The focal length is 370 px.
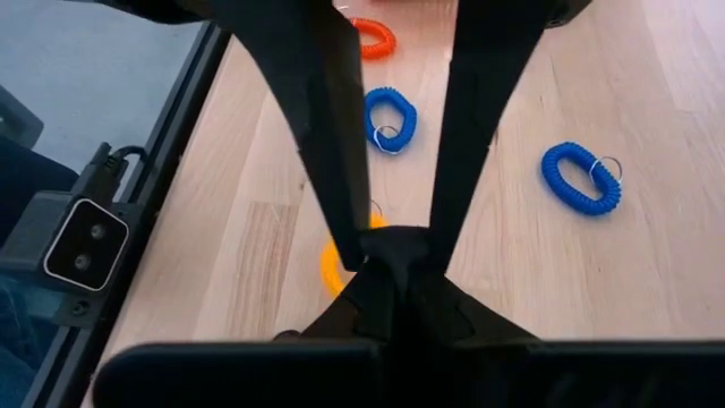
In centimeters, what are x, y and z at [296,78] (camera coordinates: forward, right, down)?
(8.3, -1.5, -2.8)

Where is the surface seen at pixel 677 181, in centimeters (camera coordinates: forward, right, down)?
(26.2, 22.9, -1.5)

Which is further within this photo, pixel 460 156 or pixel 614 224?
pixel 614 224

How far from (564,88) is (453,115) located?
0.28 m

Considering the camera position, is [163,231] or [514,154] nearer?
[163,231]

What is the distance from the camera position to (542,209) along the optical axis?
0.827 feet

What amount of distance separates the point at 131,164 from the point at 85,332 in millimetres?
114

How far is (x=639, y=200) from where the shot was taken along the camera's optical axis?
256 mm

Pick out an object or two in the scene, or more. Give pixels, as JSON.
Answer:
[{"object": "orange ring", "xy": [372, 36]}, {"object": "yellow coil ring", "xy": [330, 266]}]

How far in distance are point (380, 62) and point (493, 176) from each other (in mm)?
137

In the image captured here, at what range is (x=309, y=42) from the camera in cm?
7.9

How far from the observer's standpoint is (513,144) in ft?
0.91

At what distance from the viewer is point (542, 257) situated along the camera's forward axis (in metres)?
0.24

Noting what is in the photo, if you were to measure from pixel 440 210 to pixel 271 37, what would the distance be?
0.05m

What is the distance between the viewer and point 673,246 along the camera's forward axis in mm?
240

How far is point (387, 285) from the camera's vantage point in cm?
7.9

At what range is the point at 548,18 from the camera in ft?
0.22

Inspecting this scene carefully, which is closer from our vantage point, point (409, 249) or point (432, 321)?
point (432, 321)
